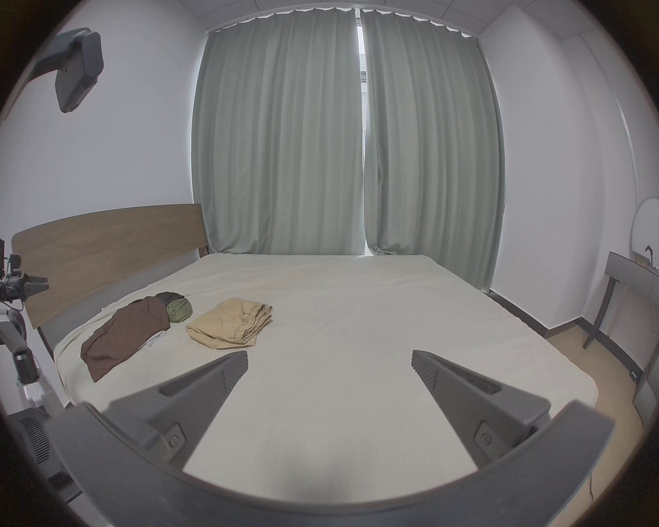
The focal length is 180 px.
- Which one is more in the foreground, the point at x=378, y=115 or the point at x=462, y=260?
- the point at x=378, y=115
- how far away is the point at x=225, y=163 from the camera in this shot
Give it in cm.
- 126.3cm
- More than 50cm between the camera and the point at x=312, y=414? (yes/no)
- no
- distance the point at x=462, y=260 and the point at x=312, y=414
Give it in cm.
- 170.3cm
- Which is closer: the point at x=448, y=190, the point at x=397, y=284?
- the point at x=397, y=284
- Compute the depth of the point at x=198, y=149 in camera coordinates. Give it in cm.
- 116.3cm
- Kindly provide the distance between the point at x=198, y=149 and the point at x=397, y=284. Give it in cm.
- 188.4cm
